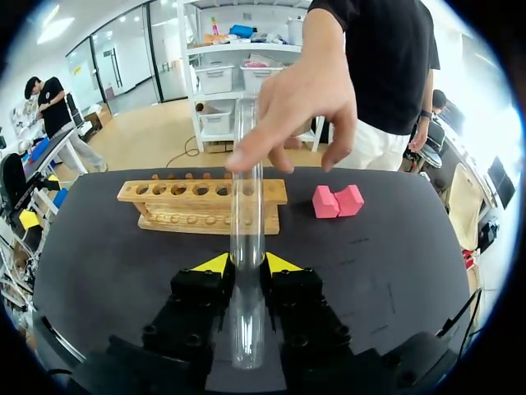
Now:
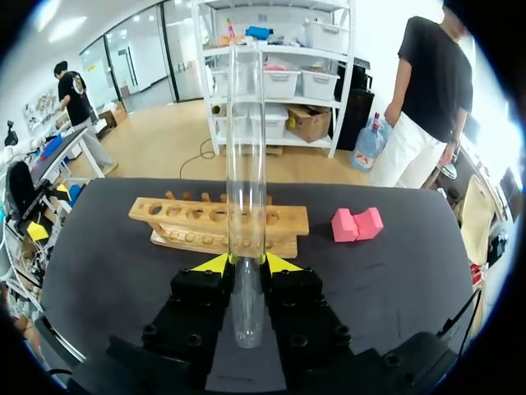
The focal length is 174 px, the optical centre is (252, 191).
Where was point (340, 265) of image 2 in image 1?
[323, 240]
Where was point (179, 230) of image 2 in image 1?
[165, 212]
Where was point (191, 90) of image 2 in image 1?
[175, 89]
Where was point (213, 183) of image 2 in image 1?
[197, 169]
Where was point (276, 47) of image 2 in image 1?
[259, 44]
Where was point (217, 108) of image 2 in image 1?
[201, 105]
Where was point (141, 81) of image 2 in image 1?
[126, 82]
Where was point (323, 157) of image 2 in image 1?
[307, 151]
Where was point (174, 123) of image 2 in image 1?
[159, 123]
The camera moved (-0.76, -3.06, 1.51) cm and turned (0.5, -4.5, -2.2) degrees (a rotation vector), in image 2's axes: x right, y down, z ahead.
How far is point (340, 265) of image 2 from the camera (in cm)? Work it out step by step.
In image 1: (323, 240)
Lens distortion: too large to triangulate
Depth by eye ≈ 22.9 cm
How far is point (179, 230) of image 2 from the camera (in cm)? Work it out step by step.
In image 1: (165, 212)
Lens distortion: too large to triangulate
Depth by eye ≈ 26.3 cm
